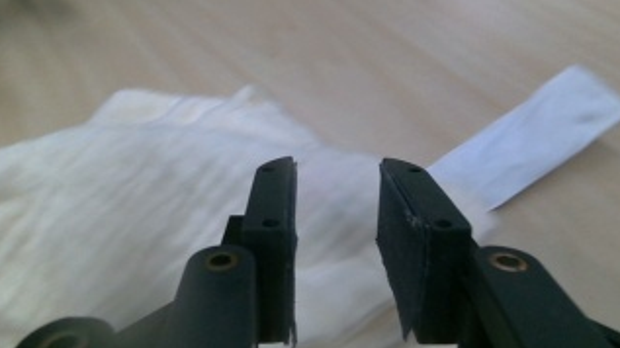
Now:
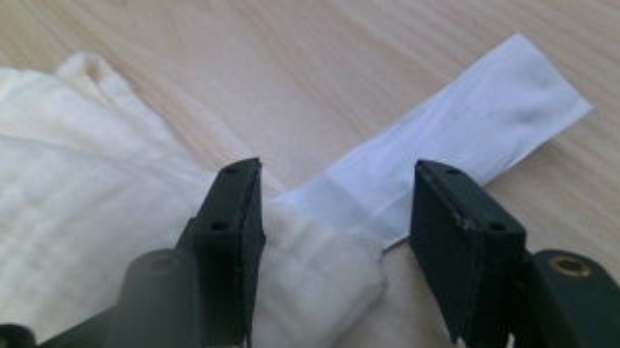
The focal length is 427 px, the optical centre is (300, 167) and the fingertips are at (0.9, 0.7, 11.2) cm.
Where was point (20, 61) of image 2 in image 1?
[203, 93]
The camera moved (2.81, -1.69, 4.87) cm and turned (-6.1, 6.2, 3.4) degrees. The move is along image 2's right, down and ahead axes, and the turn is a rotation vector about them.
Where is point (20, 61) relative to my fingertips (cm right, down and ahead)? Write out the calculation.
Same point in image 1: (203, 93)
Lens distortion: small
Without the rotation = (203, 93) rotated by (6.1, -6.2, -3.4) degrees = (144, 50)
Parallax in x = 144 - 20 = 124 px
Pixels from centre = 144 - 300 = -156 px
Depth = (focal length · move right - pixels from centre · move ahead) / parallax = (427 · 2.81 - (-156) · 4.87) / 124 = (1199.87 - (-759.72)) / 124 = 1959.59 / 124 = 15.8 cm
Right of the camera ≈ -10.5 cm
Down from the camera ≈ -4.0 cm
From the fingertips = (right, down, depth) - fingertips = (-10.5, -4.0, 15.8) - (0.9, 0.7, 11.2) = (-11.4, -4.7, 4.6) cm
Is that point where the fingertips would close? no
